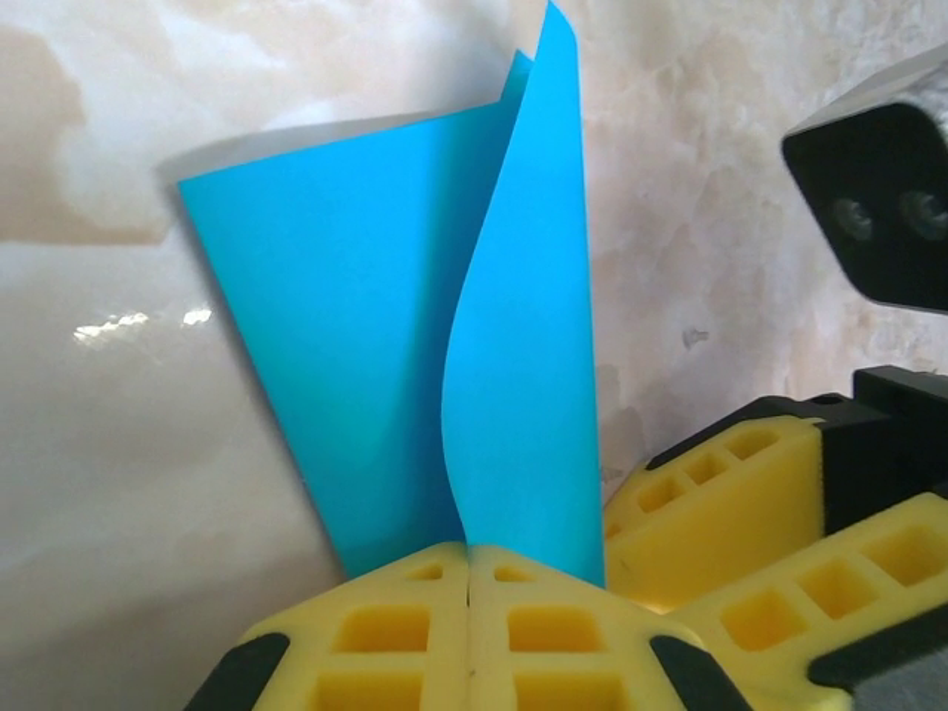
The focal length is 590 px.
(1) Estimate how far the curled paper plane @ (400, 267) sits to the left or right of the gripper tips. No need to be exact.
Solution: Roughly 0.01 metres to the left for the curled paper plane @ (400, 267).
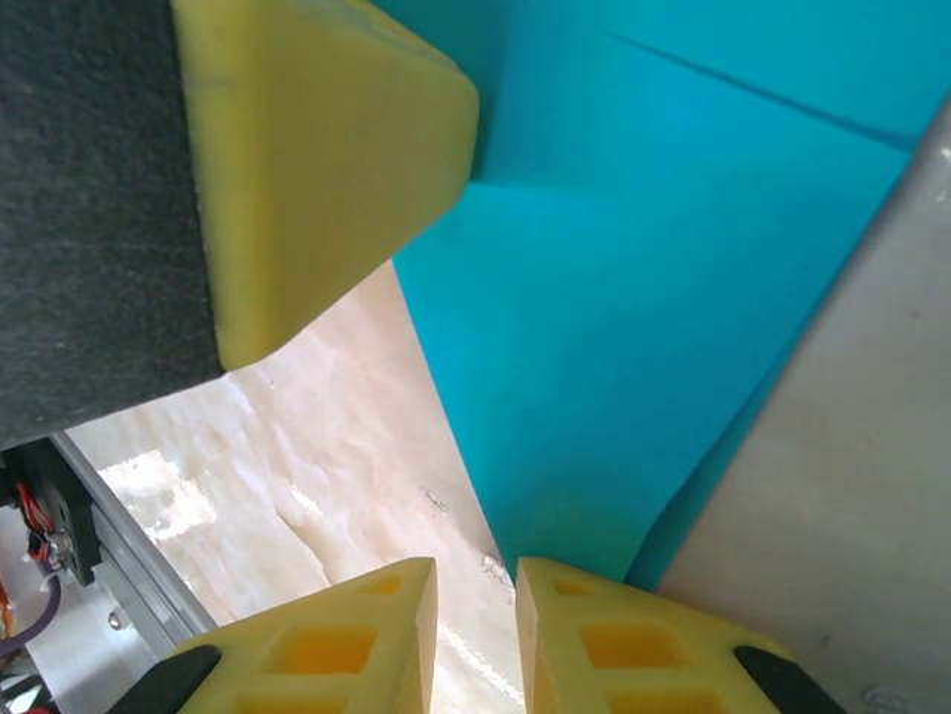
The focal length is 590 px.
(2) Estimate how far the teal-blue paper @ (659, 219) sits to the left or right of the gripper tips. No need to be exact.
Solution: Roughly 0.02 metres to the right for the teal-blue paper @ (659, 219).
